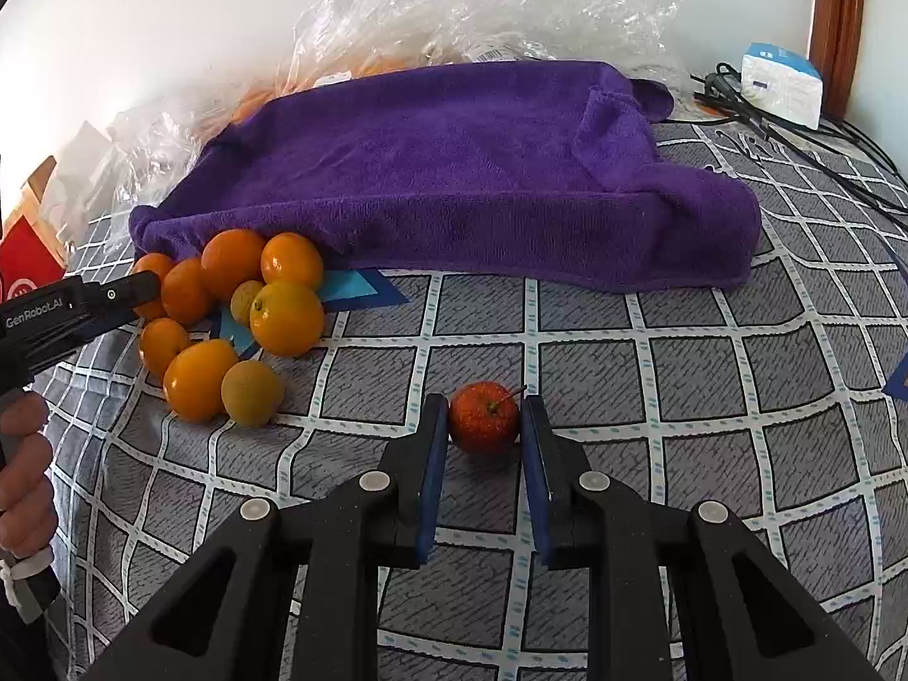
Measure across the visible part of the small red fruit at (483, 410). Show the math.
Actual size ≈ 2.2 cm
Edge pixels: (483, 380), (483, 454)
Apparent size = 454 − 380 = 74 px
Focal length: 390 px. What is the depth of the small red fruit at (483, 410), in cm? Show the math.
Depth = focal length × actual size ÷ apparent size = 390 × 2.2 ÷ 74 = 11.6 cm
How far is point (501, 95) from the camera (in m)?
0.289
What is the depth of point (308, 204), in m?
0.168
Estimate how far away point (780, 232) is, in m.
0.162
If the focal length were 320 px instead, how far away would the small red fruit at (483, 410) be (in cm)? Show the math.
Depth = focal length × actual size ÷ apparent size = 320 × 2.2 ÷ 74 = 9.5 cm
